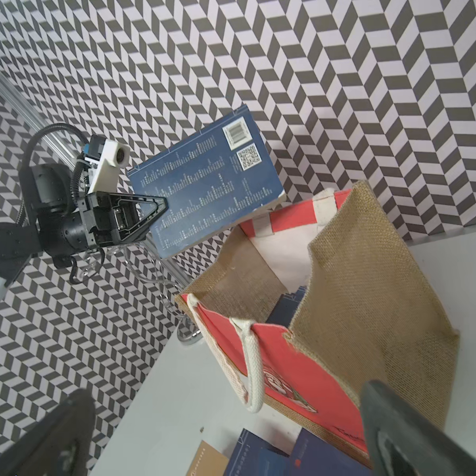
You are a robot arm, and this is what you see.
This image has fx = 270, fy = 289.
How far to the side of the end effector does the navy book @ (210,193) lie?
0.6 cm to the right
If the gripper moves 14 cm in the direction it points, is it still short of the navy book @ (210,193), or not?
Yes
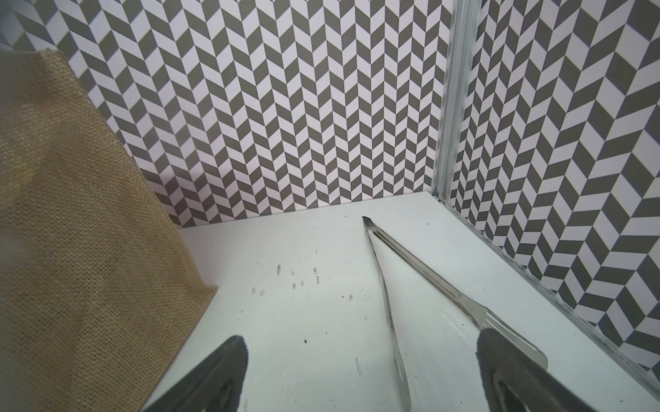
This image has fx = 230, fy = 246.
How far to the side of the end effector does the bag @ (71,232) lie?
19.7 cm to the left
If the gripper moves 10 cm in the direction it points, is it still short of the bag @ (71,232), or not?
No
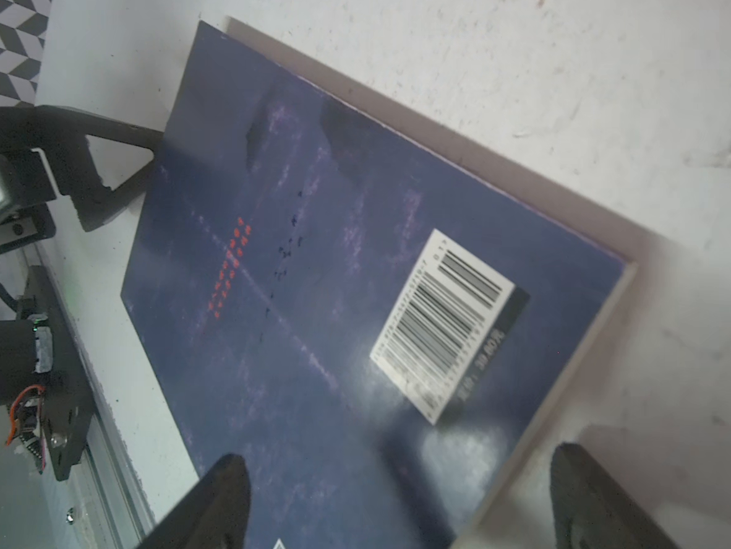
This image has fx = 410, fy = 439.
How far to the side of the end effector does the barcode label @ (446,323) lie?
2.0 cm to the right
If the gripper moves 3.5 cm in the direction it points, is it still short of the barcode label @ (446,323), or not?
No
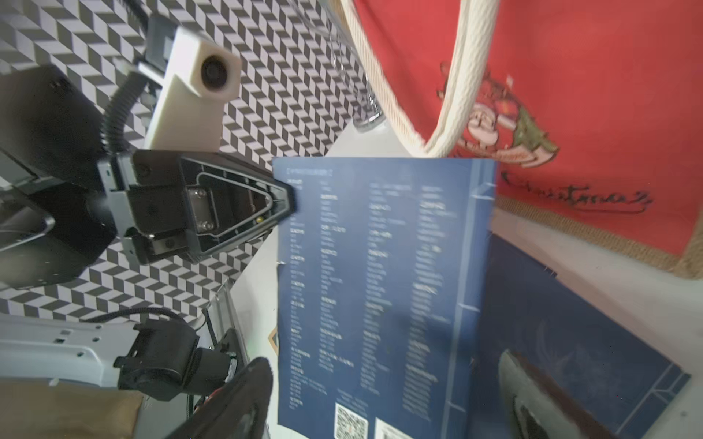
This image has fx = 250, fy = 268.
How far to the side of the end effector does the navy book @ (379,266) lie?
0.9 cm to the right
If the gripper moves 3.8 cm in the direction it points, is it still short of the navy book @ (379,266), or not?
Yes
